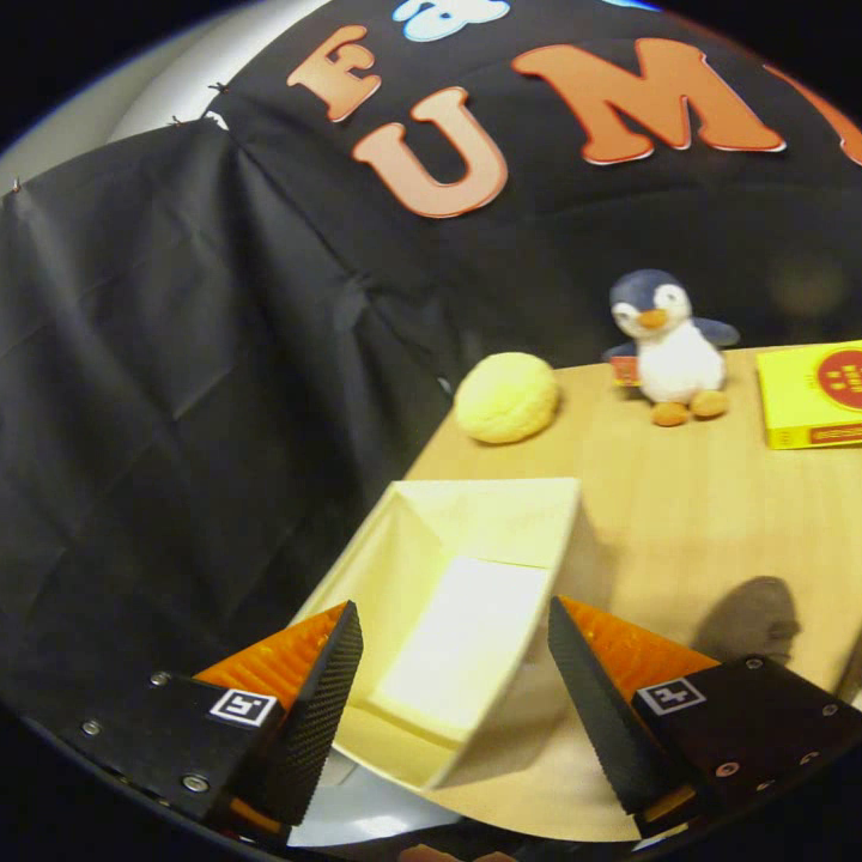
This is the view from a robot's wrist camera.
Query: If the yellow ball at (507, 398) drifted to the left in the image and the plush penguin at (673, 347) didn't move, would the two get closer horizontally?
Result: No.
Query: If the aim is to nudge the yellow ball at (507, 398) so it ends up further from the plush penguin at (673, 347), should the gripper contact the yellow ball at (507, 398) on its right or left side from the camera's perspective?
Result: Right.
